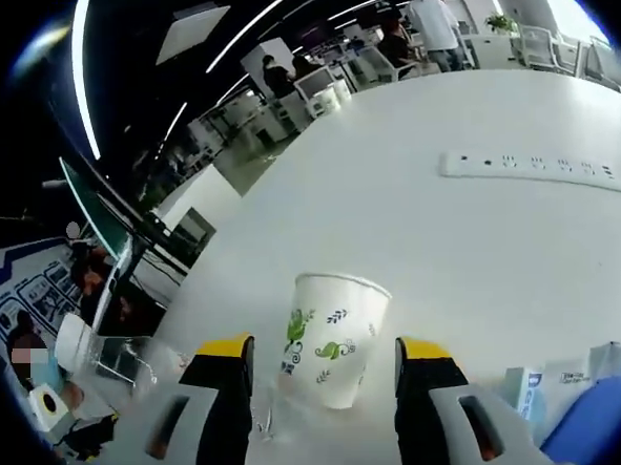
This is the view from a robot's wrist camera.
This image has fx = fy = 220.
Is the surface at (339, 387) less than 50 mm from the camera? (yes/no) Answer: No
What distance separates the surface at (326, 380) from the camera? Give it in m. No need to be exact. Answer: That's 0.10 m.
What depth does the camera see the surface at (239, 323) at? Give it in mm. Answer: Roughly 246 mm from the viewpoint.
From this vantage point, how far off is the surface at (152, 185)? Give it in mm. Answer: I'd say 3927 mm.
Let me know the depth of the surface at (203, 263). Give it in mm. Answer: Roughly 421 mm from the viewpoint.
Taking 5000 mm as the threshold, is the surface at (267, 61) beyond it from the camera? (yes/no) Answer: No
